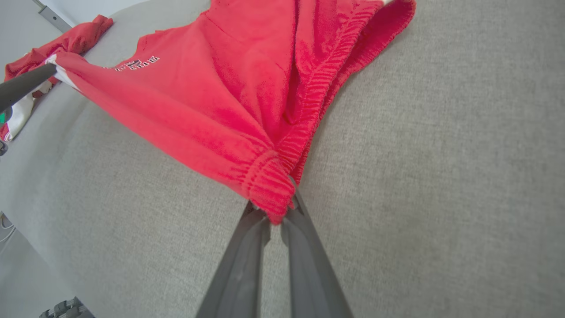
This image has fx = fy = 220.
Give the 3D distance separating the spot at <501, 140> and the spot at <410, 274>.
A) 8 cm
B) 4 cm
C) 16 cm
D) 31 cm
A
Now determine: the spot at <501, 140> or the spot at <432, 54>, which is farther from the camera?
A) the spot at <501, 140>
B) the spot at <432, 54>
B
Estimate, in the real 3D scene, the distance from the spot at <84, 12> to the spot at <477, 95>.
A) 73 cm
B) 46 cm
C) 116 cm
C
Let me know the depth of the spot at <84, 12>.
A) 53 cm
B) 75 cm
B
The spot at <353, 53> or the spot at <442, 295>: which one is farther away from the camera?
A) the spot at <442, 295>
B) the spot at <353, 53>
B
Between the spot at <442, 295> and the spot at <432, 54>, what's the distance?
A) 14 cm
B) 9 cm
A
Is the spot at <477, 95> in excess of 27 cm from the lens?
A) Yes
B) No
B
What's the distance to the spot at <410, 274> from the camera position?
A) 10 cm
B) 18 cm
A
